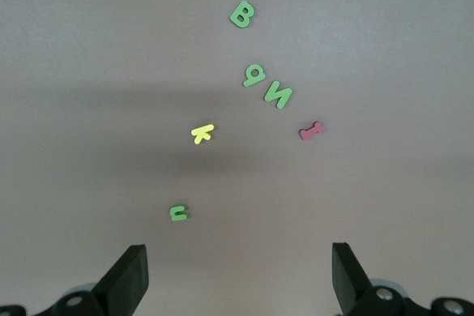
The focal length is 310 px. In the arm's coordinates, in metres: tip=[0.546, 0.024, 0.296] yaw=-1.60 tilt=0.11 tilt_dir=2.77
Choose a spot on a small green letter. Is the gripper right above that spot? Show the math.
Small green letter: at (253, 79)
Spot straight below the gripper: (258, 130)
Error right in the image ≈ -0.007 m
Error up in the image ≈ 0.074 m
Image right, in the arm's axes = (cos(yaw), sin(yaw)) = (cos(-1.60), sin(-1.60)) = (-0.029, -1.000)
Image up, in the arm's axes = (-sin(yaw), cos(yaw)) = (1.000, -0.029)
Move = error right × image right + error up × image up = -0.007 × (-0.029, -1.000) + 0.074 × (1.000, -0.029) = (0.074, 0.005) m
New position = tip + move = (0.546, 0.024) + (0.074, 0.005) = (0.620, 0.029) m
Distance to move = √(0.074² + 0.005²) = 0.074 m
Lined up (within 0.02 m)? 0.074 ≥ 0.02, so no
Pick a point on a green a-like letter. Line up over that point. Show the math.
Green a-like letter: at (244, 11)
Spot straight below the gripper: (258, 130)
Error right in the image ≈ -0.018 m
Error up in the image ≈ 0.166 m
Image right, in the arm's axes = (cos(yaw), sin(yaw)) = (cos(-1.60), sin(-1.60)) = (-0.029, -1.000)
Image up, in the arm's axes = (-sin(yaw), cos(yaw)) = (1.000, -0.029)
Move = error right × image right + error up × image up = -0.018 × (-0.029, -1.000) + 0.166 × (1.000, -0.029) = (0.167, 0.013) m
New position = tip + move = (0.546, 0.024) + (0.167, 0.013) = (0.713, 0.037) m
Distance to move = √(0.167² + 0.013²) = 0.168 m
Lined up already (within 0.02 m)? 0.168 ≥ 0.02, so no
